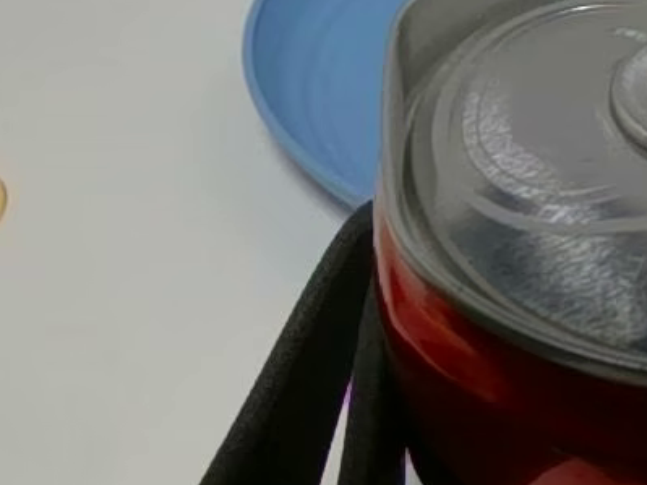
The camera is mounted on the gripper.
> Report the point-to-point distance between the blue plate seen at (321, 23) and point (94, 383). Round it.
Close to 15 cm.
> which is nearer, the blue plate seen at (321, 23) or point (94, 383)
Closer: point (94, 383)
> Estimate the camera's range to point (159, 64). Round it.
About 39 cm from the camera.
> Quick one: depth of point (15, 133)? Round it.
About 37 cm from the camera.
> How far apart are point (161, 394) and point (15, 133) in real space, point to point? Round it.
Looks like 13 cm.
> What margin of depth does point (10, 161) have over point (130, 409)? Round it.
Depth difference is 8 cm.
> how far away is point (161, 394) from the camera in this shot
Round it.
Its depth is about 28 cm.
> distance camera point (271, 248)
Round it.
Approximately 32 cm.
